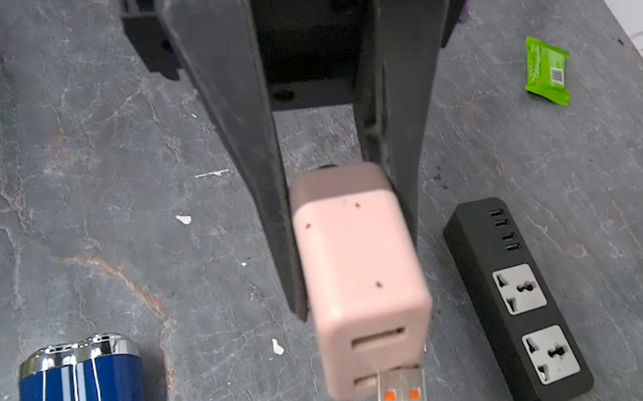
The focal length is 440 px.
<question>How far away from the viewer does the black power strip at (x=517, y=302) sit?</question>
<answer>29.6 cm.</answer>
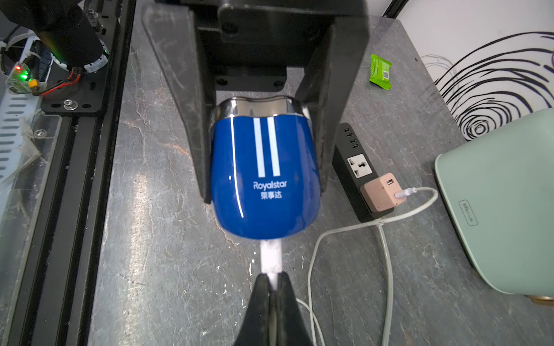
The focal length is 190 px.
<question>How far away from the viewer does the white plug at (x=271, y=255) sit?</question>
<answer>9.1 cm.</answer>
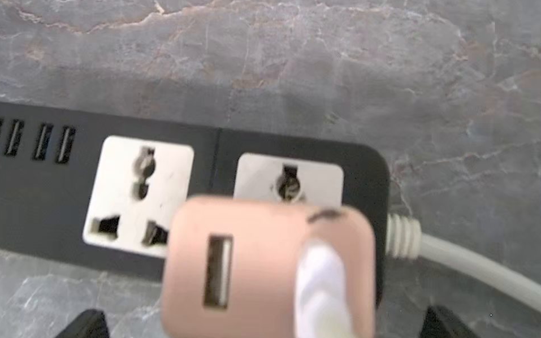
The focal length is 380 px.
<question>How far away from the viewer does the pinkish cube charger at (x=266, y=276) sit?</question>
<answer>7.2 cm.</answer>
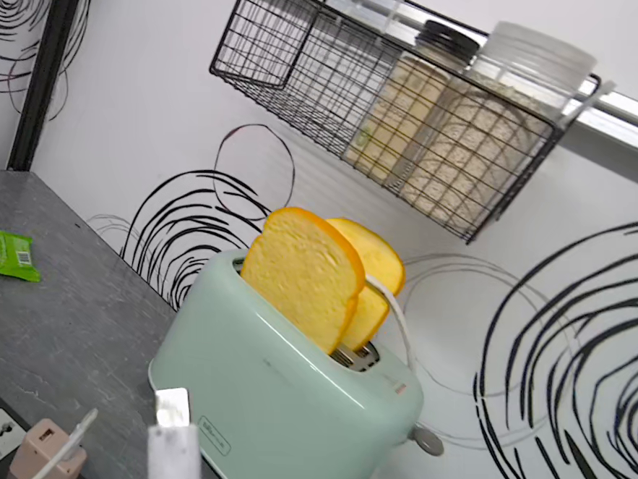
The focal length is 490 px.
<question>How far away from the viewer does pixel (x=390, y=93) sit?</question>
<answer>39.5 cm.</answer>
